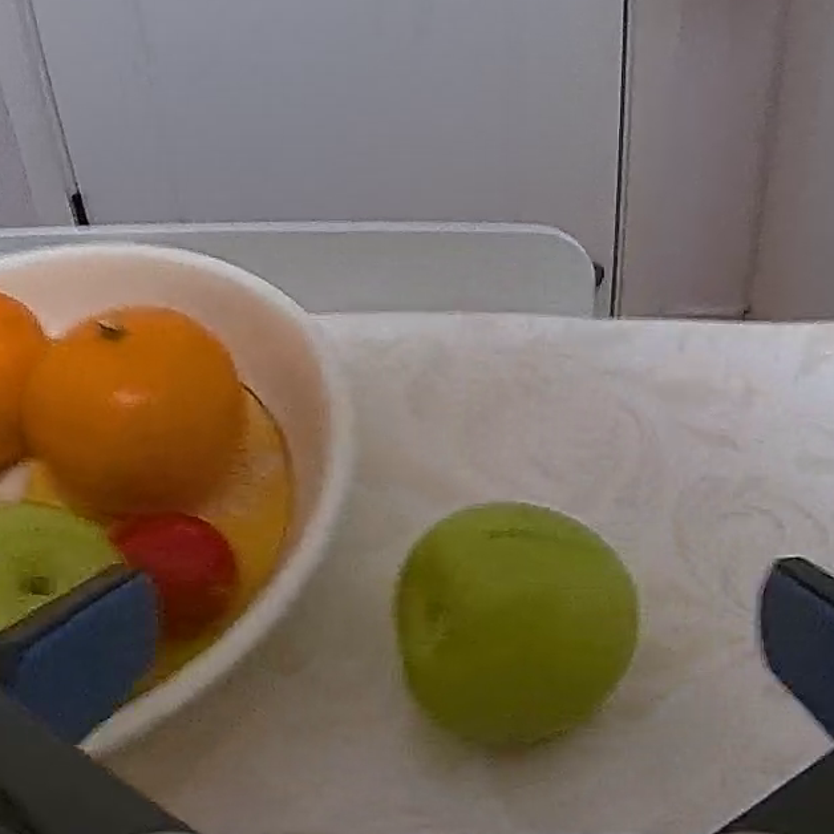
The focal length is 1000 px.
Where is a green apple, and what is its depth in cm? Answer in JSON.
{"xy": [514, 611], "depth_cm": 19.6}
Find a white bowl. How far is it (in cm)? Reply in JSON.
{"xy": [271, 335], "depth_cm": 29.3}
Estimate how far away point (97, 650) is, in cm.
12.1
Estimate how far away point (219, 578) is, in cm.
22.8
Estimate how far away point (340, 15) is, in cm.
115.5
